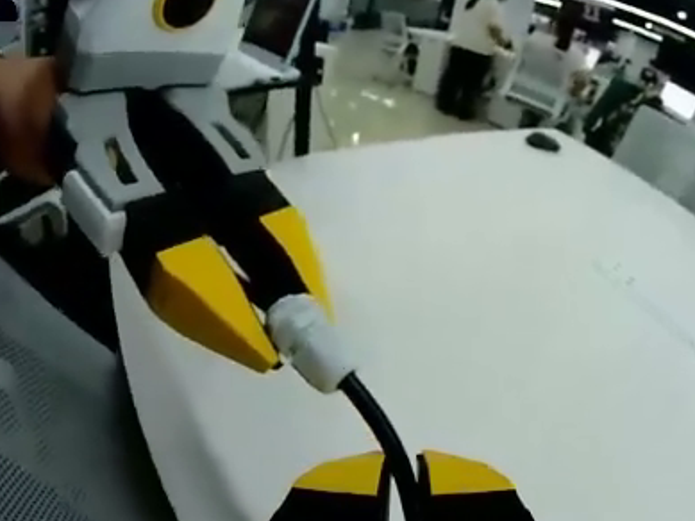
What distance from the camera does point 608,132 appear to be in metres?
1.98

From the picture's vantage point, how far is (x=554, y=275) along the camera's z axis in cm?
43.9

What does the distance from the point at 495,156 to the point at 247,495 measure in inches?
30.01

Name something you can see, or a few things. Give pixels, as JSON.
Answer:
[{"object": "cable", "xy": [368, 416]}]

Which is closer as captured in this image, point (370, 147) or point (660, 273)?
point (660, 273)

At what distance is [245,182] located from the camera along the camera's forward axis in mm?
142

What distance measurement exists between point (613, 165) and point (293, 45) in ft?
3.03

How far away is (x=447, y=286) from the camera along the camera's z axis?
0.41 metres

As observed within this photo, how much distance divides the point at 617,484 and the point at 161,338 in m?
0.43

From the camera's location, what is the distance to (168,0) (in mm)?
107

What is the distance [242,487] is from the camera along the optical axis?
0.23m

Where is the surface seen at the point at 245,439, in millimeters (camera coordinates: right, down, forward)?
(-80, 135, 258)

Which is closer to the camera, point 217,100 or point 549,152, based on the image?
point 217,100

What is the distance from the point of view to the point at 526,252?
474mm

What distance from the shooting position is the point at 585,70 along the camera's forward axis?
236.7 cm

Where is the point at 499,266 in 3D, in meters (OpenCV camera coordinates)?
(0.189, 0.007, 0.445)

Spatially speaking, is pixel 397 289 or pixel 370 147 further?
pixel 370 147

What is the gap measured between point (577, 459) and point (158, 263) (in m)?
0.33
